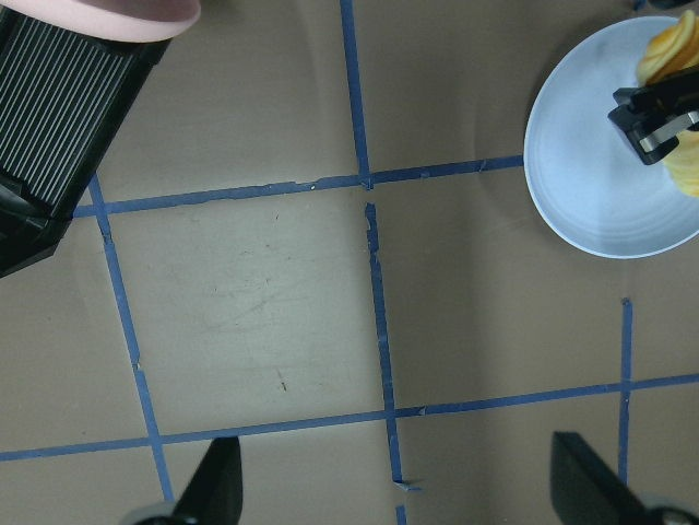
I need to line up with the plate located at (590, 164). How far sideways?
19.6 centimetres right
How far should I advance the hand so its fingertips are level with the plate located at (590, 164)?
approx. 30.6 centimetres
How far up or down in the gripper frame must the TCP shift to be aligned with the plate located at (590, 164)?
11.3 centimetres up
